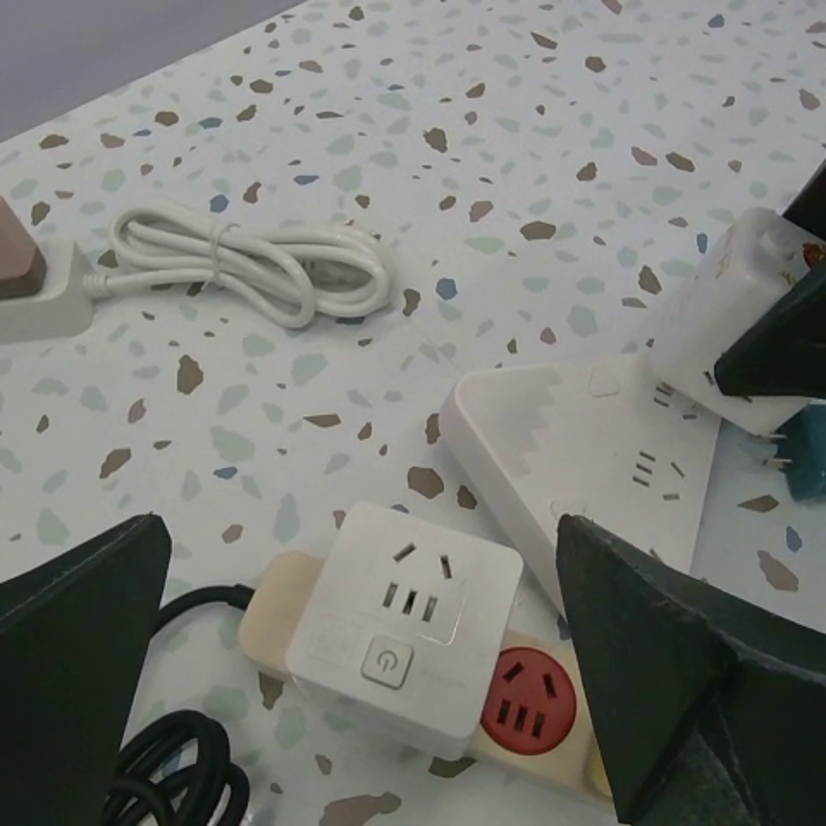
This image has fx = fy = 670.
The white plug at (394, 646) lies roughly 0.062 metres from the fingertips.
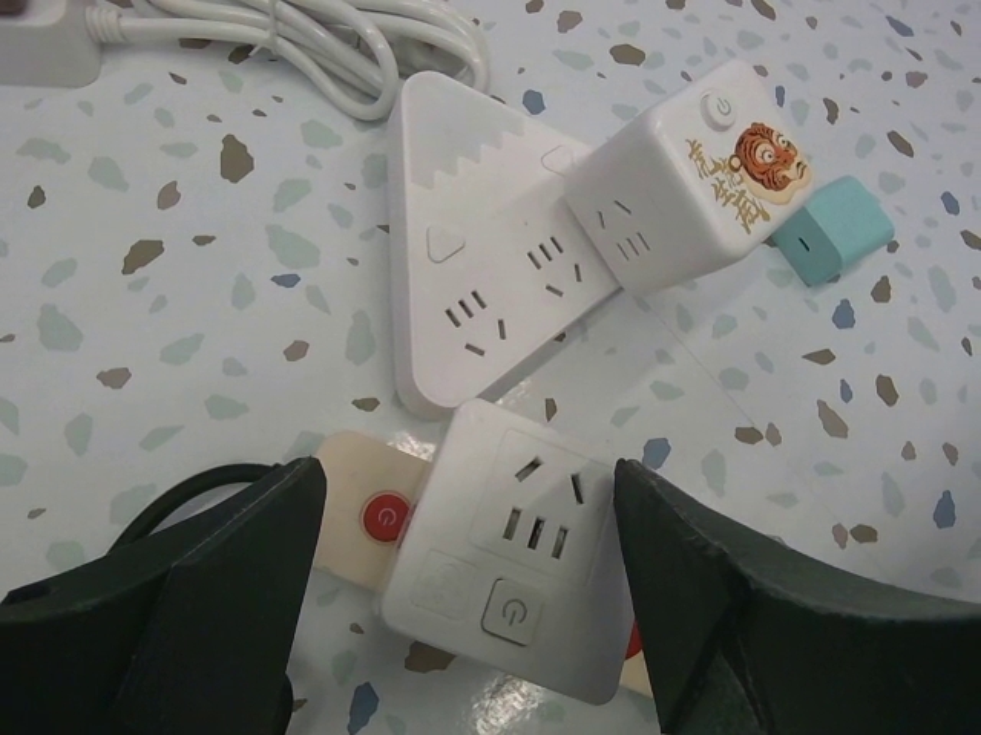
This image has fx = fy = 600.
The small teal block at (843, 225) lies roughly 0.241 metres from the fingertips.
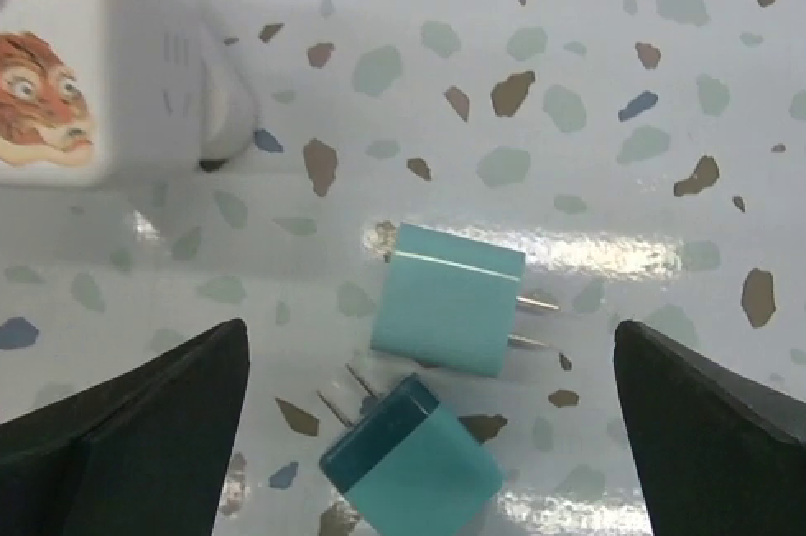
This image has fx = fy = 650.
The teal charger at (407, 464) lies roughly 0.065 metres from the fingertips.
